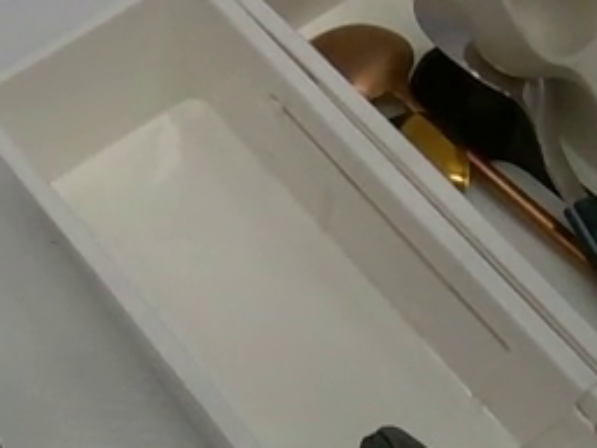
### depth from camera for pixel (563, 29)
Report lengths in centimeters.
31.6 centimeters

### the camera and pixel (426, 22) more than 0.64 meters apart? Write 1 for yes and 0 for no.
0

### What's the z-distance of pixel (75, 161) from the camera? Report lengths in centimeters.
35.3 centimeters

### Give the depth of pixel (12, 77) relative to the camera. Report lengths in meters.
0.303 meters

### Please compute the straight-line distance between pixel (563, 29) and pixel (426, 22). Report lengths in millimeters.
49 millimeters

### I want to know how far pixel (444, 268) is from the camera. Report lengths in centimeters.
28.9 centimeters

